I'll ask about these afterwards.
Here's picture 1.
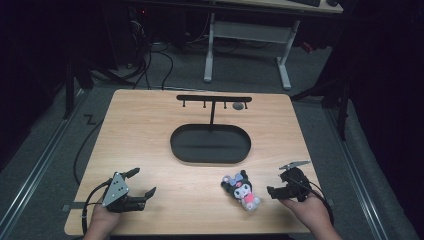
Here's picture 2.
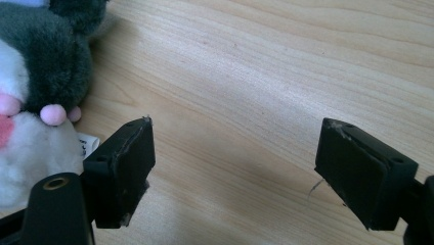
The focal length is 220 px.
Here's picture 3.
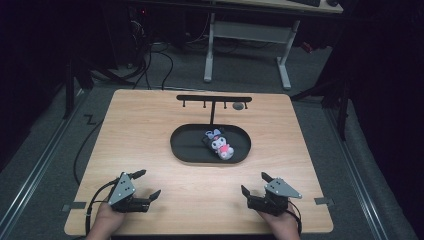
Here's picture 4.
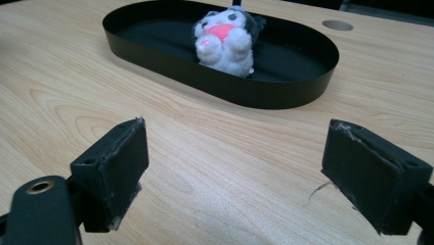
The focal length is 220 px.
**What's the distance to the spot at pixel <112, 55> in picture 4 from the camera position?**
0.277 m

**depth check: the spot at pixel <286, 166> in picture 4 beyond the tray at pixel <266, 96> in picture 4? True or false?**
False

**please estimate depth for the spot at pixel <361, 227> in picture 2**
0.130 m

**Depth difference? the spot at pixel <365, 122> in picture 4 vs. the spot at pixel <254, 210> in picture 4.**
0.061 m

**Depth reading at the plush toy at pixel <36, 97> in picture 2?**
0.100 m

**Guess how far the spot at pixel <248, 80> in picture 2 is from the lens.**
0.142 m

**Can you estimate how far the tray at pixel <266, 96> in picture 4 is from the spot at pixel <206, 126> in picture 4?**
0.059 m

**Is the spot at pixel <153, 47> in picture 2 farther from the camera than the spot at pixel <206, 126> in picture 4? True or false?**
False

